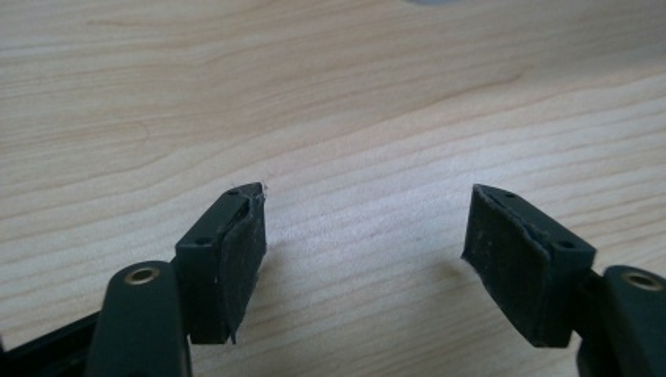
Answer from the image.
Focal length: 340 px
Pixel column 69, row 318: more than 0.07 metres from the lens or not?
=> yes
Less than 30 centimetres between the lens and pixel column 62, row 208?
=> yes
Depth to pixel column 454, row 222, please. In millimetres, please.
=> 119 millimetres
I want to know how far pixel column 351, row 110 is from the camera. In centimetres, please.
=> 14.4 centimetres
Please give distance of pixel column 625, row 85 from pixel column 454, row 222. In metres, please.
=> 0.113 metres
